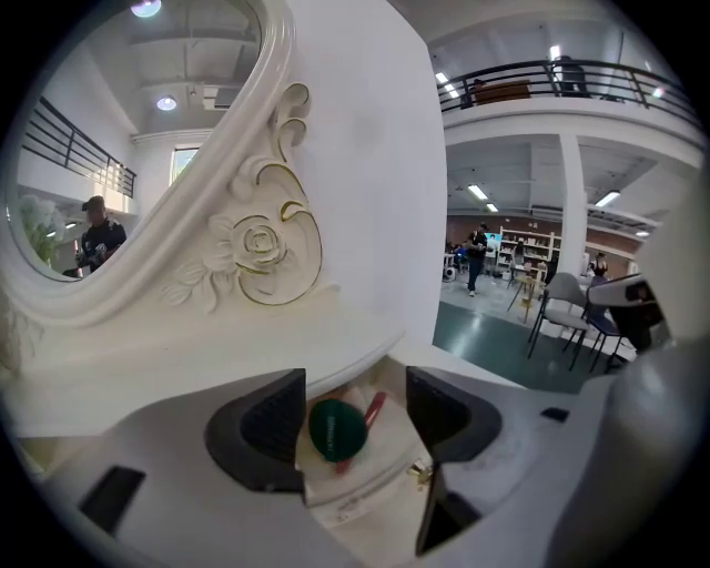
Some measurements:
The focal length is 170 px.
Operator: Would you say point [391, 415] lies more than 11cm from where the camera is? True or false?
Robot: true
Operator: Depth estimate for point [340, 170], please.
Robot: 27.9cm
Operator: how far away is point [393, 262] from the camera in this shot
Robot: 42.3cm
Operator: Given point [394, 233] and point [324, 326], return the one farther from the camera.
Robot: point [394, 233]
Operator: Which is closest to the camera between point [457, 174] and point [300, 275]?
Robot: point [300, 275]
